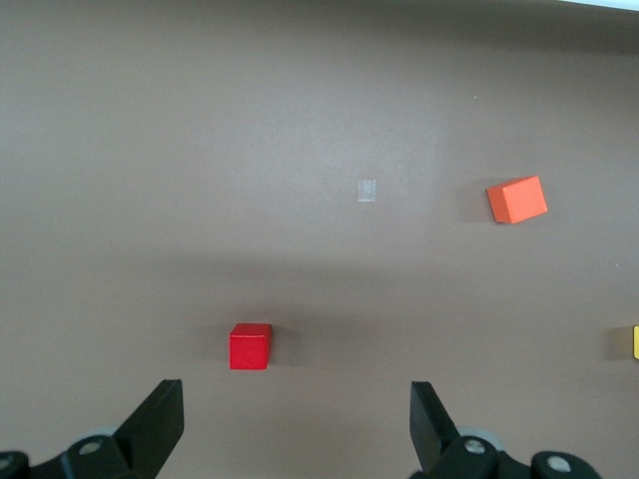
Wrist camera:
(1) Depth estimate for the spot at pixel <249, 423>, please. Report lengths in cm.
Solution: 57.0 centimetres
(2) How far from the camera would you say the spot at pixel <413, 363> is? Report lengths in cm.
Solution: 56.4 centimetres
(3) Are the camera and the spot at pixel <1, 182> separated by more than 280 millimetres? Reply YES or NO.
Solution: YES
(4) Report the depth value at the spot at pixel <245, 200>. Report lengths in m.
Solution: 0.535 metres
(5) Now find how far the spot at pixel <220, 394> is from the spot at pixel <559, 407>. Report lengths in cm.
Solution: 50.6 centimetres
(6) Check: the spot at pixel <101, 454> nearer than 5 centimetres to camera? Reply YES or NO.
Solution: NO
